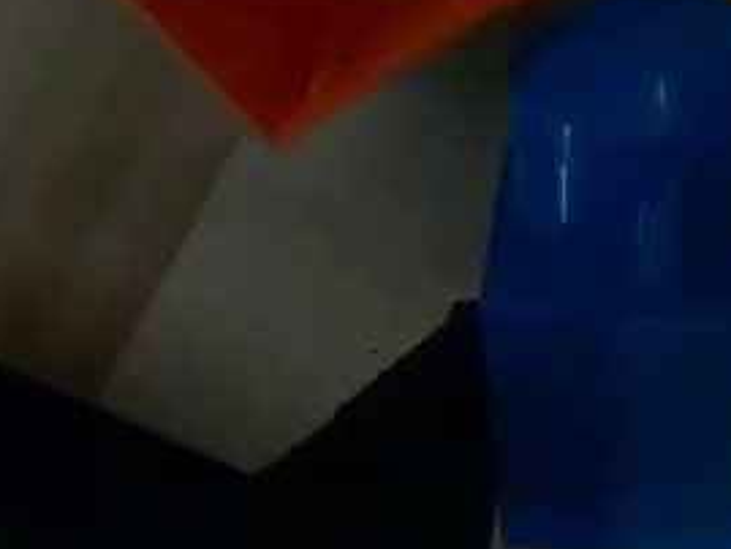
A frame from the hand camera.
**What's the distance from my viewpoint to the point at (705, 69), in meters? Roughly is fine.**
Roughly 0.07 meters from the viewpoint.

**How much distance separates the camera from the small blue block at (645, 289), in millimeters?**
Estimated at 78 millimeters.

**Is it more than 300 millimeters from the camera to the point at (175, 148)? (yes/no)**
no

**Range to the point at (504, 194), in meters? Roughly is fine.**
About 0.09 meters.

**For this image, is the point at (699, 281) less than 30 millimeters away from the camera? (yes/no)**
no

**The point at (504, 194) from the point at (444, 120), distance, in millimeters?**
Approximately 20 millimeters.

